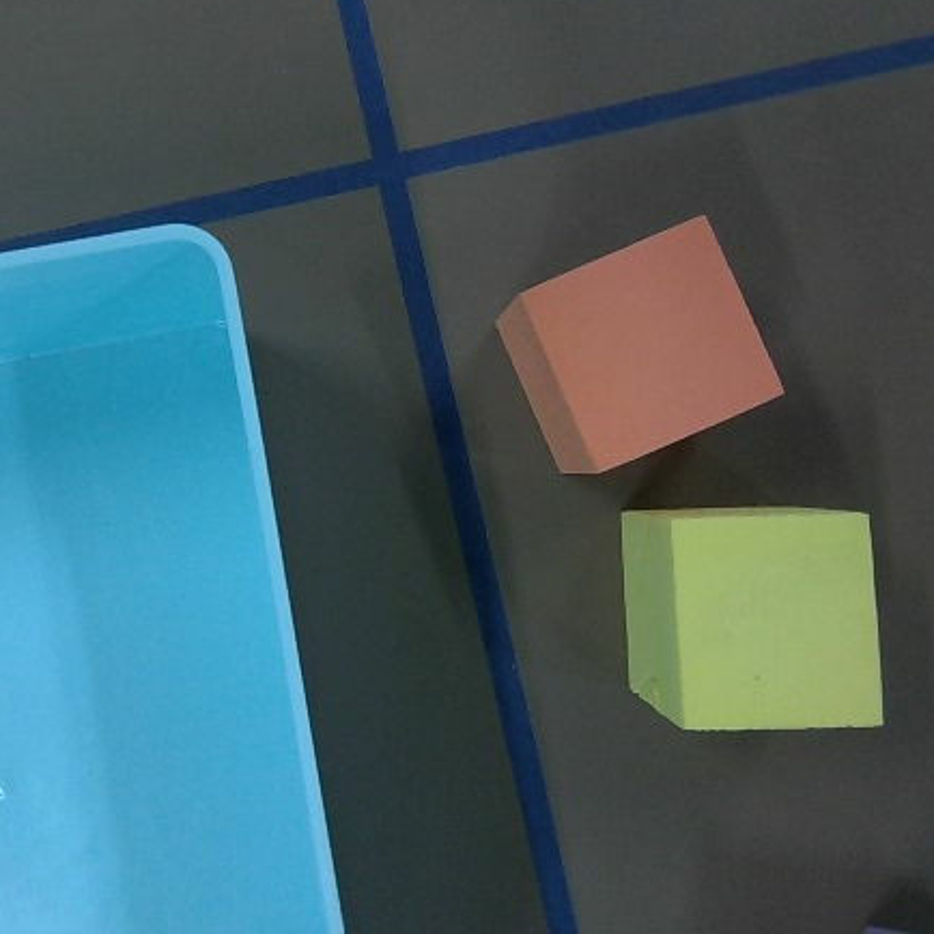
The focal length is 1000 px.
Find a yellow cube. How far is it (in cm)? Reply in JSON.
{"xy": [752, 616], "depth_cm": 30.0}
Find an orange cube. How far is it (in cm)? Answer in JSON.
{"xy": [635, 341], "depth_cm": 30.5}
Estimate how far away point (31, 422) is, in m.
0.359
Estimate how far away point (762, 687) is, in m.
0.299
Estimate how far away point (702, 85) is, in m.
0.364
